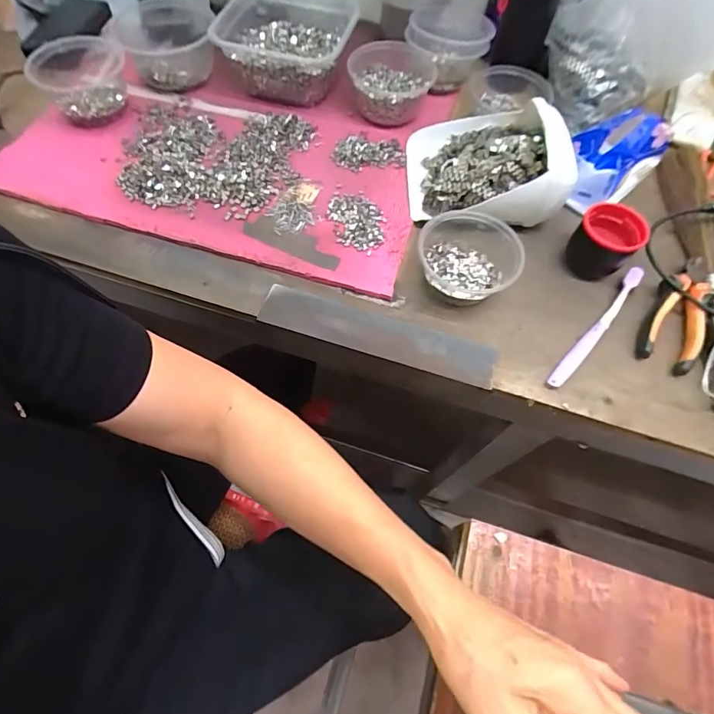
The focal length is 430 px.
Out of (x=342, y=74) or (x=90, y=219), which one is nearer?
(x=90, y=219)

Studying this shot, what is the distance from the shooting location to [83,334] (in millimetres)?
252

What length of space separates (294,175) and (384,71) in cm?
19.3

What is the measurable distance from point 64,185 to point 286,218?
0.282 metres

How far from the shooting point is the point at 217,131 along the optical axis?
21.80 inches

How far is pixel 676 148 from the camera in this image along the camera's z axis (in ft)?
1.856

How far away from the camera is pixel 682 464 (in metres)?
0.441

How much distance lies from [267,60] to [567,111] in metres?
0.399

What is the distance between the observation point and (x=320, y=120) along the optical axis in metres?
0.572

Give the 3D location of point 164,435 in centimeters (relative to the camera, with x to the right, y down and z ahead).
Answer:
(-14.1, 5.7, 30.9)

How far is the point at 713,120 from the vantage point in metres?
0.591

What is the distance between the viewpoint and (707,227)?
19.84 inches

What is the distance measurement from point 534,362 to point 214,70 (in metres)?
0.576

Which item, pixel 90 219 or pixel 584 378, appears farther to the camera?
pixel 90 219

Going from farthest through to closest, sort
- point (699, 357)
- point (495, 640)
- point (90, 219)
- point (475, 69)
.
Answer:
point (475, 69), point (90, 219), point (699, 357), point (495, 640)

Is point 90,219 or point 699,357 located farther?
point 90,219

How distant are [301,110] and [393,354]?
0.382 metres

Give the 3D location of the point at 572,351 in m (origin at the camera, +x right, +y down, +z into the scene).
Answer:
(0.221, -0.006, 0.447)

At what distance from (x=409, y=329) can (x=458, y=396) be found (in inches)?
3.47

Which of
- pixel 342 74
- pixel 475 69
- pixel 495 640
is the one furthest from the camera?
pixel 475 69

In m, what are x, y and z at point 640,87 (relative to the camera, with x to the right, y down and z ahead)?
(0.373, -0.355, 0.573)

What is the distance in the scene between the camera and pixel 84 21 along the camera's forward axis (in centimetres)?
67.5

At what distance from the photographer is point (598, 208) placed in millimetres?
464
